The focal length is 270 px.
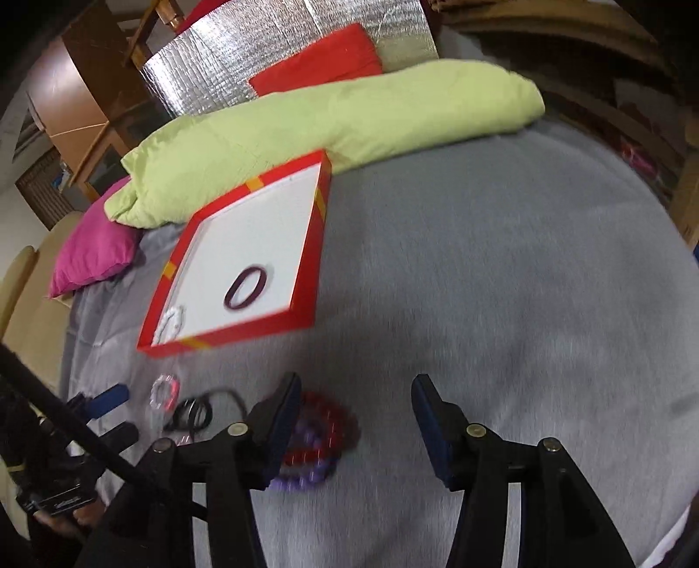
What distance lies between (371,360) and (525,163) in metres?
0.288

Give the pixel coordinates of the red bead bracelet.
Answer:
(331,419)

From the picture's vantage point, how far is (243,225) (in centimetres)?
34.2

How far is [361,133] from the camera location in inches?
11.76

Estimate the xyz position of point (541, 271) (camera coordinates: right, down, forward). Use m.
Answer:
(0.143, -0.028, 0.168)

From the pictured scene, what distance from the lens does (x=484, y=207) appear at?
222mm

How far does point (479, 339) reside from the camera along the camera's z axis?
0.161 metres

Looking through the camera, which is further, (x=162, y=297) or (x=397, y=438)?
(x=162, y=297)

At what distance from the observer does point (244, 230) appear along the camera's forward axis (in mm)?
333

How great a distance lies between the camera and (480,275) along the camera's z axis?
0.186 metres

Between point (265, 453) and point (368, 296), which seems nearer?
point (265, 453)

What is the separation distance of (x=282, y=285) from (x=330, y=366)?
0.316ft

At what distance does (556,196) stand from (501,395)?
8.38 inches

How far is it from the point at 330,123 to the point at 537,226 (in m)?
0.283

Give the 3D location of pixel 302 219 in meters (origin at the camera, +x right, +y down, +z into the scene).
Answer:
(-0.059, -0.100, 0.289)

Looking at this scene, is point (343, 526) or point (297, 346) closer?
point (343, 526)

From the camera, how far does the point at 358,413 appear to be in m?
0.161

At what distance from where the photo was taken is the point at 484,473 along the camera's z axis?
5.8 cm
